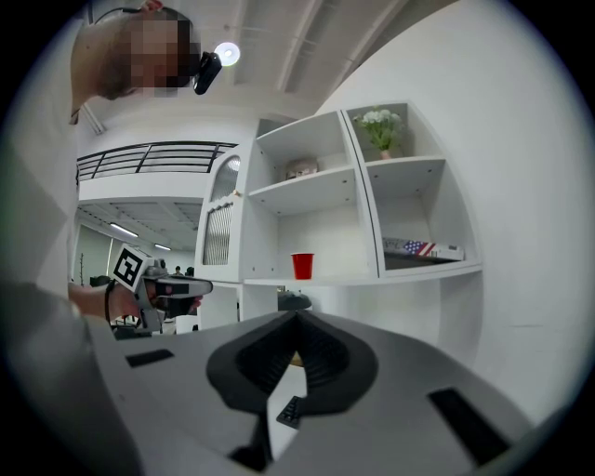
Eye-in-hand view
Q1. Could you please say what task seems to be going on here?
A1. Handling items at a shelf with hand-held grippers

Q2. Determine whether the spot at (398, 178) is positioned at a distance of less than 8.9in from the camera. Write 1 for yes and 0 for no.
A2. 0

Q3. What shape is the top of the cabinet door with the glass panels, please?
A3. The top of the door's upper glass panel is arched.

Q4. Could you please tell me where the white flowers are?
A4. The white flowers are in the upper right compartment of the white shelving unit.

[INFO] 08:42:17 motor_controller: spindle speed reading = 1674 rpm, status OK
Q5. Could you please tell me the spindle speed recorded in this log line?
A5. The recorded spindle speed is 1674 rpm.

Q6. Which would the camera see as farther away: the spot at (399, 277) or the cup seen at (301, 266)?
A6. the cup seen at (301, 266)

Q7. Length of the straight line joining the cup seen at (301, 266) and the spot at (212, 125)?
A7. about 150in

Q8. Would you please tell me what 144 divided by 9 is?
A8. 144 divided by 9 is 16.

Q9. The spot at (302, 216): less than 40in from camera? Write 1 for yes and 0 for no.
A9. 1

